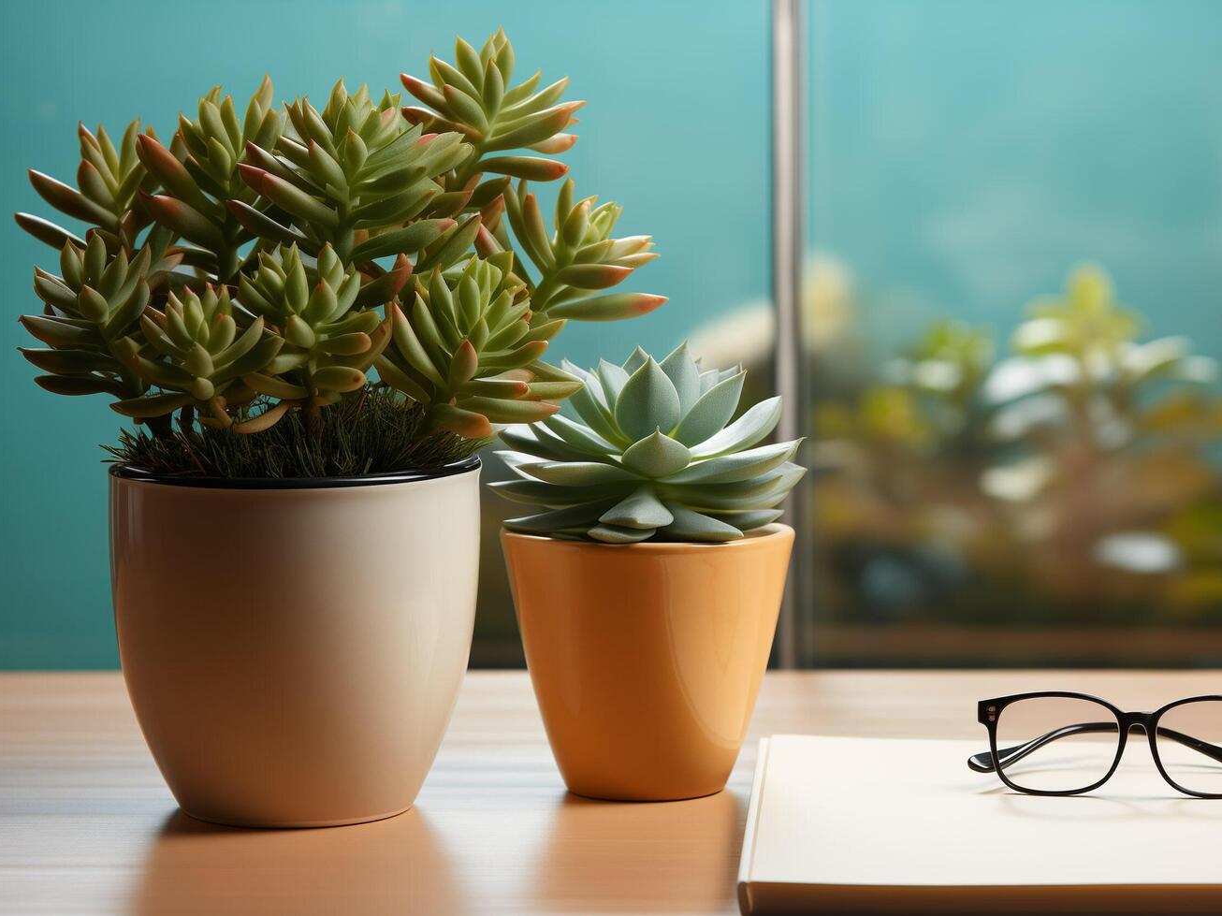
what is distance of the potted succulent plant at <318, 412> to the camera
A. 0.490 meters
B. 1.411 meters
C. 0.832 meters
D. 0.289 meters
C
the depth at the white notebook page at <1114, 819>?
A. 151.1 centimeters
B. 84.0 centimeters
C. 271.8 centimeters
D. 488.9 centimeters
B
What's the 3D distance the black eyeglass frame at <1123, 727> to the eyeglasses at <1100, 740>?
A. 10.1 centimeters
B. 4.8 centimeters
A
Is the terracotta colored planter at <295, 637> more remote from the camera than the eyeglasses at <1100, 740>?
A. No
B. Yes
A
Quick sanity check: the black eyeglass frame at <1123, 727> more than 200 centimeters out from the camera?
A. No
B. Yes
A
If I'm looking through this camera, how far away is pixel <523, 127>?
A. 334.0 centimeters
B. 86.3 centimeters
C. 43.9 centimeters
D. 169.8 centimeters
B
